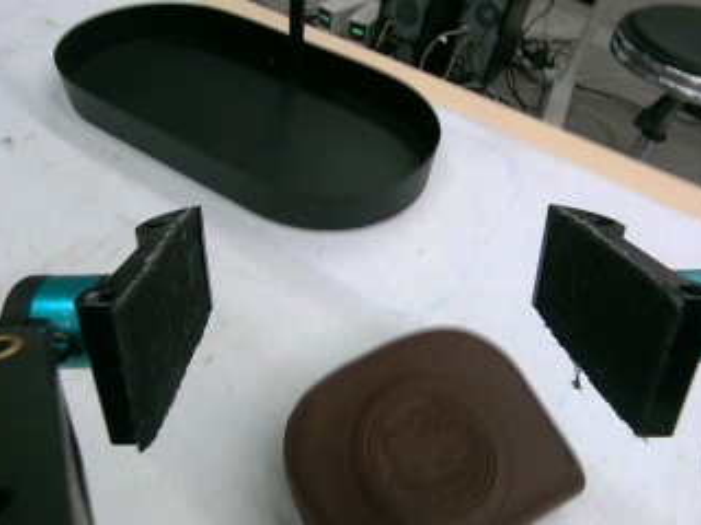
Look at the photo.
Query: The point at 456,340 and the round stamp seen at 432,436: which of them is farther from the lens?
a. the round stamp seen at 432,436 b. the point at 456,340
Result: b.
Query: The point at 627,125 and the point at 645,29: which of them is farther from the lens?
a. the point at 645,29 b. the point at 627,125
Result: b.
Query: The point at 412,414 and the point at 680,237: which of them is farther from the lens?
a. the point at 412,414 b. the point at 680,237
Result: b.
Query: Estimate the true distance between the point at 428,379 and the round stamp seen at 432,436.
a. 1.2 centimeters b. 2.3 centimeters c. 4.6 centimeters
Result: b.
